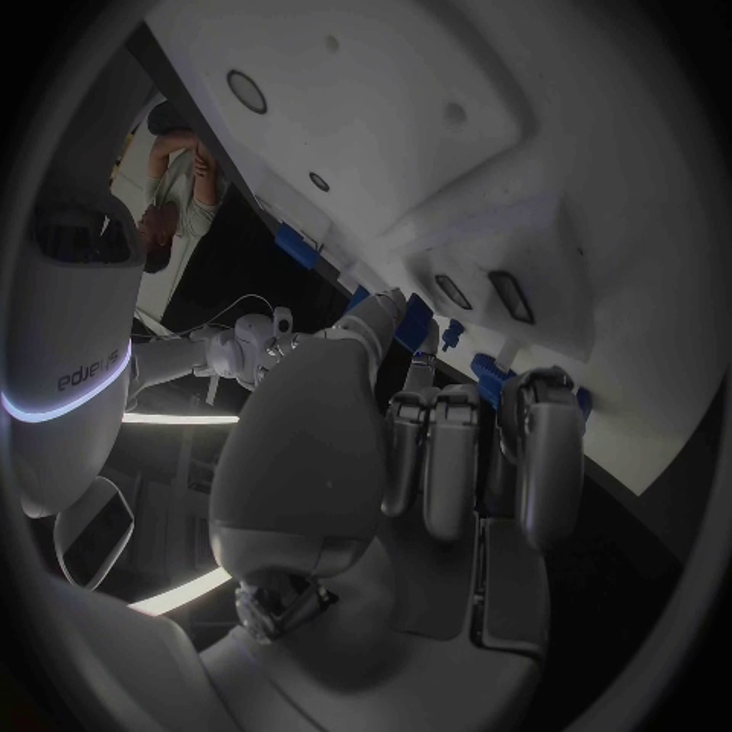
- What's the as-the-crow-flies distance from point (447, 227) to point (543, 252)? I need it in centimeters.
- 4.4 centimeters.
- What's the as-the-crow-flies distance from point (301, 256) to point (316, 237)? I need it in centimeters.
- 9.6 centimeters.
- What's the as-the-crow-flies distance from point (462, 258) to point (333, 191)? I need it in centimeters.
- 7.1 centimeters.
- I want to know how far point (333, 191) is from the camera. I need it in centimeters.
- 9.2 centimeters.
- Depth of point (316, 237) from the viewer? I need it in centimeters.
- 15.5 centimeters.
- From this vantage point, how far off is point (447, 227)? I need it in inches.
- 2.9 inches.
